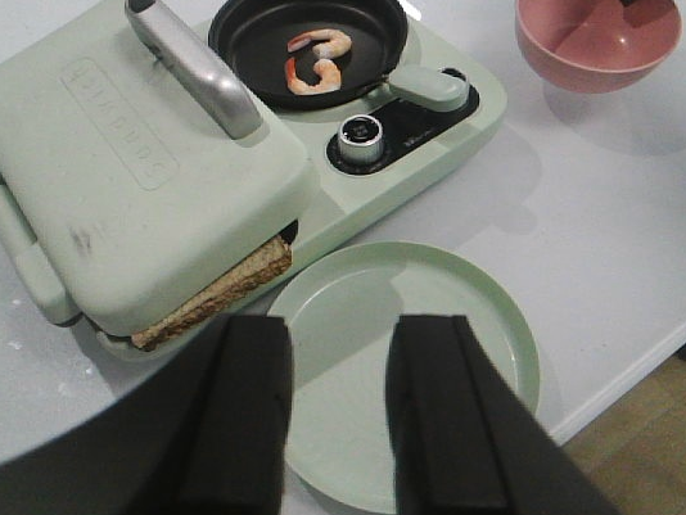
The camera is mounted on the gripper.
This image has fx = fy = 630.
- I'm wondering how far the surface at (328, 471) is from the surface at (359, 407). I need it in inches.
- 1.8 in or so.
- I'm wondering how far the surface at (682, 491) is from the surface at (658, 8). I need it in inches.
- 37.2 in or so.
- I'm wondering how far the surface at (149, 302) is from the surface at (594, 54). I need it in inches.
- 17.2 in or so.
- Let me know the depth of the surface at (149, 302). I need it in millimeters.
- That's 366 mm.
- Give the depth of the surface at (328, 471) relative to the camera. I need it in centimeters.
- 39.2 cm from the camera.
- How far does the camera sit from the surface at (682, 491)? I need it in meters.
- The depth is 1.143 m.
